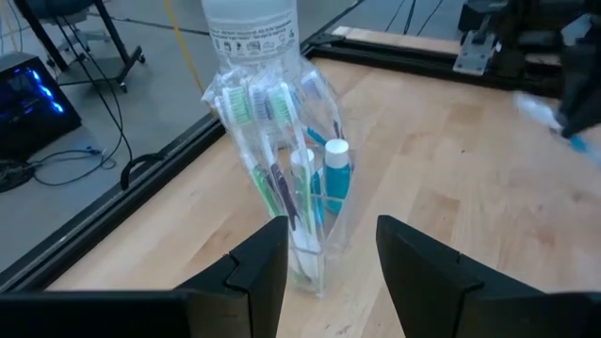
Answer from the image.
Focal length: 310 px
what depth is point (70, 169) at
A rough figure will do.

71 inches

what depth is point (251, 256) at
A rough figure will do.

3 inches

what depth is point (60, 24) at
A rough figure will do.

103 inches

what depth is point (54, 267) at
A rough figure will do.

12 inches

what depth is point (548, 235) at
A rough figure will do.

12 inches

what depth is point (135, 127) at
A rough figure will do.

81 inches

